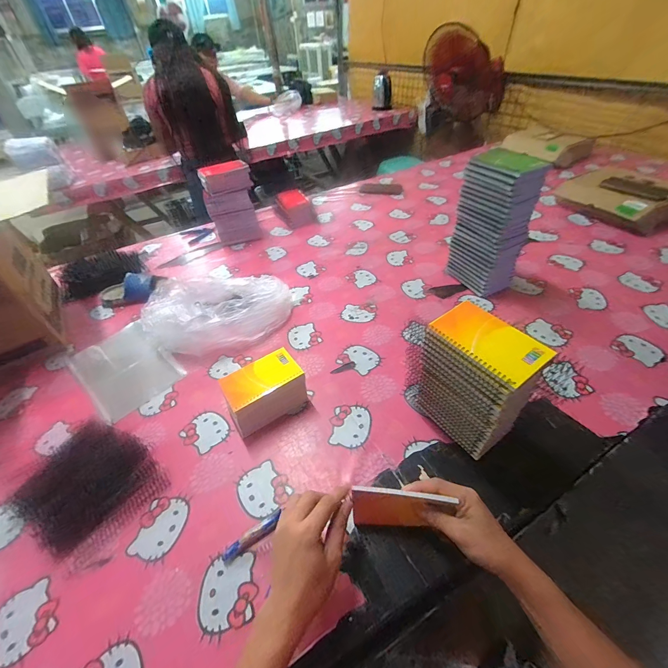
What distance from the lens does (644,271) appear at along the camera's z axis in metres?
0.834

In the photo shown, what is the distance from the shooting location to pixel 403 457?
1.710ft

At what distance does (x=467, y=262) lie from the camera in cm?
78.9

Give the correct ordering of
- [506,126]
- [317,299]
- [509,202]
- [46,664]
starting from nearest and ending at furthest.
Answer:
1. [46,664]
2. [509,202]
3. [317,299]
4. [506,126]

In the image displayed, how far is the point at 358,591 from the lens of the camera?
15.94 inches

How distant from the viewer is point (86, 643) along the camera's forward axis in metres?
0.390

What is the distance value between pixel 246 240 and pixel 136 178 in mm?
1173

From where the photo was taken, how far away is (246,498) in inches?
19.45

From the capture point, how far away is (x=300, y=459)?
1.740 ft

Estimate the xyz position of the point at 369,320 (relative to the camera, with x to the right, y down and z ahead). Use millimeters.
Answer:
(84, -33, 764)

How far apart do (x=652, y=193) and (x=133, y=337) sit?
1.571m

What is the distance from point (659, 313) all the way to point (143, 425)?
111.6 centimetres

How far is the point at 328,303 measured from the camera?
0.820 m

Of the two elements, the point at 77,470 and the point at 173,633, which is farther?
the point at 77,470

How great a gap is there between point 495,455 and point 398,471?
15.8 cm

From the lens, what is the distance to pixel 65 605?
41.9cm

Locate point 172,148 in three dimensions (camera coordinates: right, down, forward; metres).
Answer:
(-0.914, -1.052, 1.839)

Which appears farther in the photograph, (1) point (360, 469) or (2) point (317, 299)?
(2) point (317, 299)

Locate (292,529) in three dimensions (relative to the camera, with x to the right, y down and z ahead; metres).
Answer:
(-0.047, 0.221, 0.366)

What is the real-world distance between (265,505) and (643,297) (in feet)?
3.186

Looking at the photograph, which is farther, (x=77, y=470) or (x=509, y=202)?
(x=509, y=202)

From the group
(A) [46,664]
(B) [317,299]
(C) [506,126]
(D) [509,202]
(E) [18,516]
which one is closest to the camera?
(A) [46,664]

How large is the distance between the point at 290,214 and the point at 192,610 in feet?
3.411
